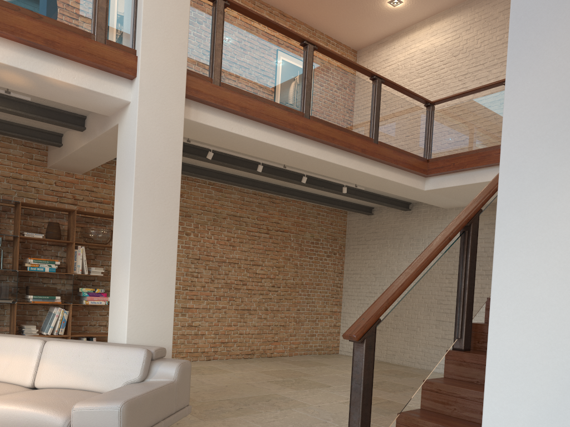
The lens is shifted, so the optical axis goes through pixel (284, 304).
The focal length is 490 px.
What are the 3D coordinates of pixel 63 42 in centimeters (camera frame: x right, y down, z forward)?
(-175, -207, 385)

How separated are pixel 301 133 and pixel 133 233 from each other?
7.72 ft

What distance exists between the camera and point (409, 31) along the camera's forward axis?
914 centimetres

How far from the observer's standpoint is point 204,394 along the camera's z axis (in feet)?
18.6

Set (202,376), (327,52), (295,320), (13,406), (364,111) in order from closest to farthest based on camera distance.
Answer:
1. (13,406)
2. (327,52)
3. (364,111)
4. (202,376)
5. (295,320)

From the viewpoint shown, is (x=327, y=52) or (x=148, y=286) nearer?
(x=148, y=286)

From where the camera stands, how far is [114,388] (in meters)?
3.69

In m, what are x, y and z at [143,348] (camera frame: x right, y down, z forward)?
(-1.10, 0.35, 3.78)

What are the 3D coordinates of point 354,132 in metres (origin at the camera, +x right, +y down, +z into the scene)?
(0.86, -2.13, 6.03)

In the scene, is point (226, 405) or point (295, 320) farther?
point (295, 320)

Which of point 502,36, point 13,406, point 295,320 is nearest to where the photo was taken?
point 13,406

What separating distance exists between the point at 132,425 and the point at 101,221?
15.6 ft

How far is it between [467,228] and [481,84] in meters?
5.98

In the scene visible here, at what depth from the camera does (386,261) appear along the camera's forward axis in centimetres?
942

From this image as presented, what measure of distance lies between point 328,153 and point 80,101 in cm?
279

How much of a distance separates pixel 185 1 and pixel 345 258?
6.49 meters

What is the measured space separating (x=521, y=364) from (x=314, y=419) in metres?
3.40

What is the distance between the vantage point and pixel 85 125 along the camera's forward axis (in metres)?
5.31

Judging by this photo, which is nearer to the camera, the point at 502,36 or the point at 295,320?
the point at 502,36

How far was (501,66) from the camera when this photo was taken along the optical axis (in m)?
7.75

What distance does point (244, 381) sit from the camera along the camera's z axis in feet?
21.8

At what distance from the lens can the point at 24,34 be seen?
367 centimetres

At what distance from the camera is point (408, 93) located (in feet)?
22.0
